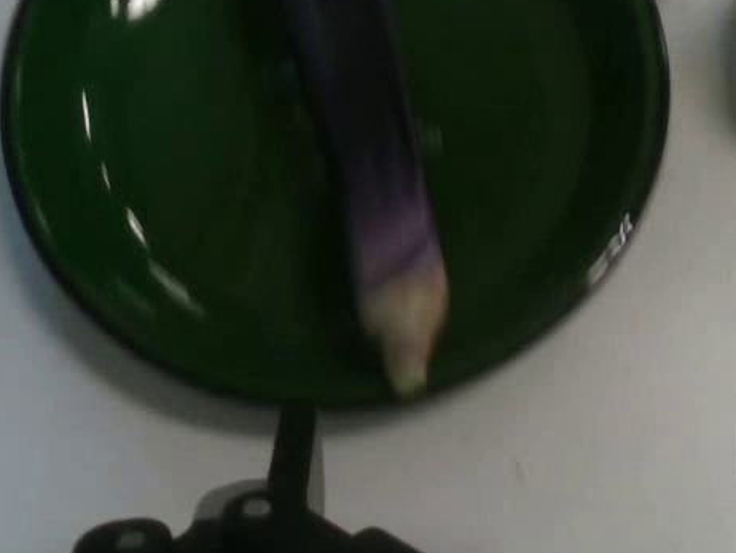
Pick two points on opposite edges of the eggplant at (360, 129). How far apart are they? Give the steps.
Real size ~ 3.1 cm
Edges: (319, 139), (410, 118)
Size in the image = sqrt((410 - 319)**2 + (139 - 118)**2) = 93 px
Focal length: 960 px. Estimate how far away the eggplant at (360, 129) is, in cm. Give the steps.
Distance from the camera = focal length * real size / size in the image = 960 * 3.1 / 93 = 32.0 cm
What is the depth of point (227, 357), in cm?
30.4
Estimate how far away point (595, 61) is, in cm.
33.7
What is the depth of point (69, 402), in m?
0.318
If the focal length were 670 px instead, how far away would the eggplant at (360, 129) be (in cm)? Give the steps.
Distance from the camera = focal length * real size / size in the image = 670 * 3.1 / 93 = 22.3 cm
